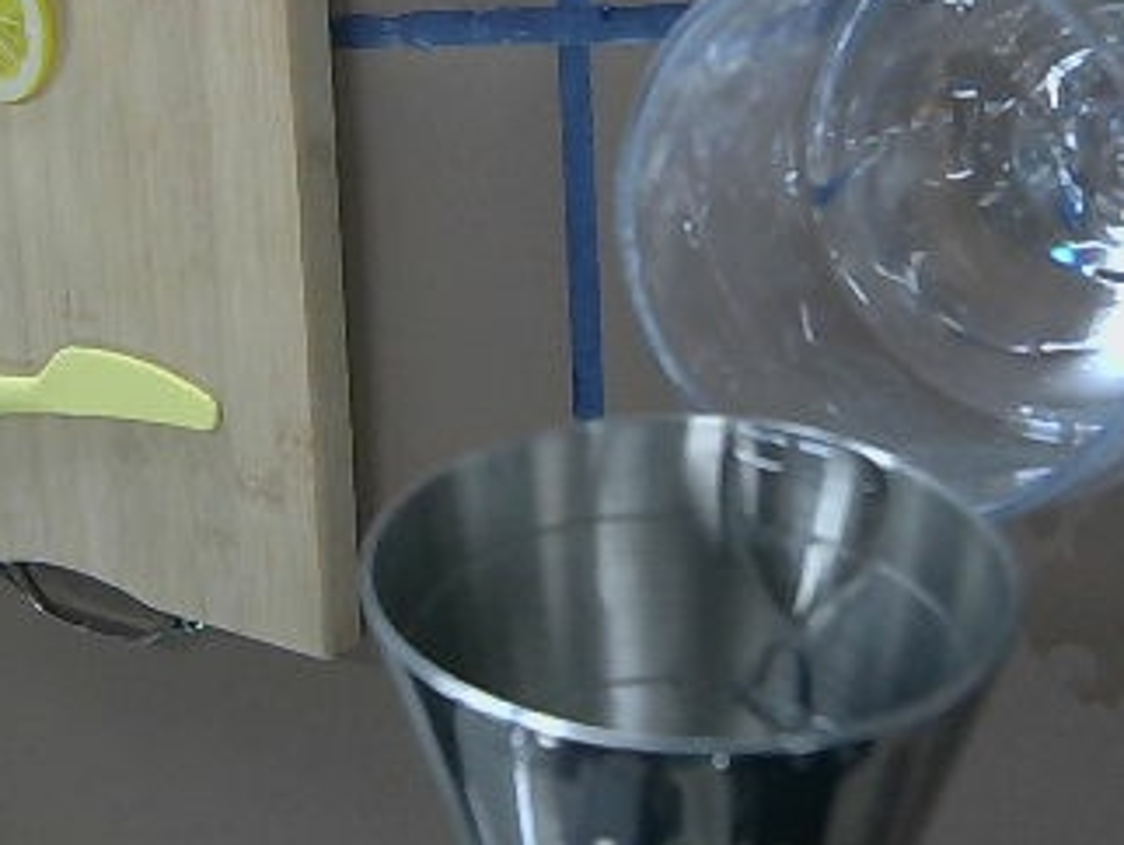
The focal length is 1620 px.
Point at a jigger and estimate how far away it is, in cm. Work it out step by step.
Pixel: (692, 843)
Edges: (424, 743), (958, 743)
Size in the image = 958 - 424 = 534 px
Actual size ≈ 5.3 cm
Depth = focal length * actual size / size in the image = 1620 * 5.3 / 534 = 16.1 cm
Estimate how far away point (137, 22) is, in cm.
48.8
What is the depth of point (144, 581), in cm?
52.9
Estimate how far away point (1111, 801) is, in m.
0.371
